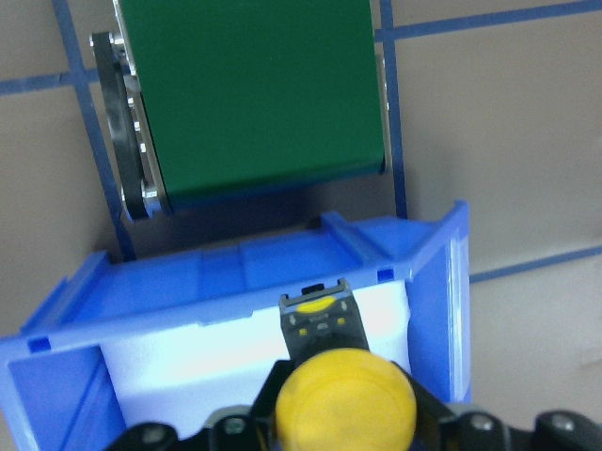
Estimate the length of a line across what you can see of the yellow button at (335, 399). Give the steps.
Real size ≈ 3.9 cm
Edge pixels: (277, 399), (414, 399)
Size in the image = 414 − 277 = 137 px
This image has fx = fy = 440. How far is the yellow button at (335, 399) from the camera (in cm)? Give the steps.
Distance from the camera = focal length × real size / size in the image = 440 × 3.9 / 137 = 12.5 cm
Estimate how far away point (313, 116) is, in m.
0.289
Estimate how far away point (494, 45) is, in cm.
37.3
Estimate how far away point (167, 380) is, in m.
0.365
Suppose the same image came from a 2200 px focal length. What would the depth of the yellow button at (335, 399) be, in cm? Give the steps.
Distance from the camera = focal length × real size / size in the image = 2200 × 3.9 / 137 = 62.6 cm
